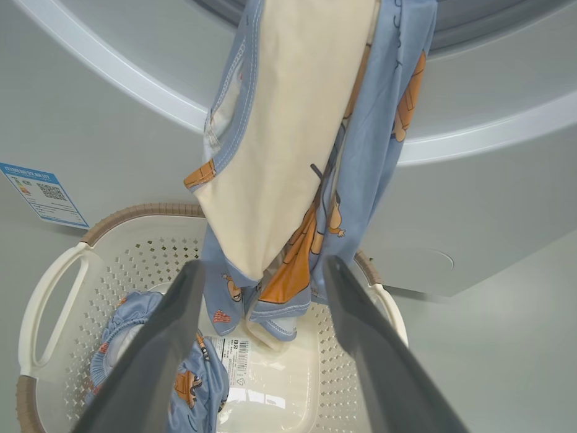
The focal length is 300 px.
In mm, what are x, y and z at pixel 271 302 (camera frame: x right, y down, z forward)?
(-16, 81, 286)

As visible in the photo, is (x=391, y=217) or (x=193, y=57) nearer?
(x=193, y=57)

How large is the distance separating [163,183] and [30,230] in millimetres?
263

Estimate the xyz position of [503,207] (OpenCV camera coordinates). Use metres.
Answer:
(0.191, -0.008, 0.286)

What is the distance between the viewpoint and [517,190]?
266 millimetres

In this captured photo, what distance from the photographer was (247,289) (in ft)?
0.939

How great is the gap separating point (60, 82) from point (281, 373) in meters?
0.367

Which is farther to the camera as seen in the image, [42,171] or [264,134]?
[42,171]

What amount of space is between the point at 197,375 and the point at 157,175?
204 millimetres

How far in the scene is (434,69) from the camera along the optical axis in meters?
0.199

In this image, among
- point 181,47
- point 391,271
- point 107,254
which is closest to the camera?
point 181,47

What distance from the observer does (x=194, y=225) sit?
31.0 cm

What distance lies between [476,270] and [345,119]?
290 mm

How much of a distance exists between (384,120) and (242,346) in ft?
0.987

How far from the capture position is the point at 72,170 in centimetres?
28.0

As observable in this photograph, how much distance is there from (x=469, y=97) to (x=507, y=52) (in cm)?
3.4

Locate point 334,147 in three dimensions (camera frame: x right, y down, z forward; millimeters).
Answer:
(33, -50, 224)

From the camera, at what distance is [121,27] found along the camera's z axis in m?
0.186

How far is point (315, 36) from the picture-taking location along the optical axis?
176 millimetres

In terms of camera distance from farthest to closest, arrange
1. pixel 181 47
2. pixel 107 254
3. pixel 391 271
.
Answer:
pixel 391 271, pixel 107 254, pixel 181 47

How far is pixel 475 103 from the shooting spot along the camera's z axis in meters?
0.220

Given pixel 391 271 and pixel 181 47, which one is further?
pixel 391 271

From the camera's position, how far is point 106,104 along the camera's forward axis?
0.710 ft
